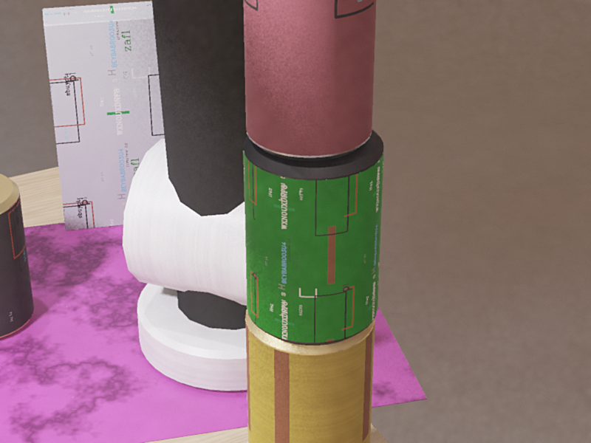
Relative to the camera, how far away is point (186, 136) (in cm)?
82.4

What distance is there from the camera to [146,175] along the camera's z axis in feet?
2.863

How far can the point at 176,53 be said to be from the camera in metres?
0.792

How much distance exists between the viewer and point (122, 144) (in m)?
1.054

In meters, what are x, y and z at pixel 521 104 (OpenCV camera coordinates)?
(0.516, -0.267, 2.904)

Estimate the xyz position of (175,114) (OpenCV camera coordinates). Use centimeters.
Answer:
(-7.7, -6.9, 82.0)

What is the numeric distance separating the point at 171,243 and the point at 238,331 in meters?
0.084

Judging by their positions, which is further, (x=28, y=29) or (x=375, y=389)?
(x=28, y=29)

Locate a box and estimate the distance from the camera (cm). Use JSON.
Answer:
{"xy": [102, 105], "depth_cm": 103.3}

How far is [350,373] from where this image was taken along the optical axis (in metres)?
0.714

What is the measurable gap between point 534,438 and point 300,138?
1.359 m

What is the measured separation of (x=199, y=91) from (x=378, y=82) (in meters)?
2.238

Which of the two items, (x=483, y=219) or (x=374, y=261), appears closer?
(x=374, y=261)

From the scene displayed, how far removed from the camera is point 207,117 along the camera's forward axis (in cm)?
80.9

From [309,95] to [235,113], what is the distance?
189mm

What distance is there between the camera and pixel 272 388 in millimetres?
718

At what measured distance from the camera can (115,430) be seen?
0.858 m

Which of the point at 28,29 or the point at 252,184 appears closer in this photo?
the point at 252,184
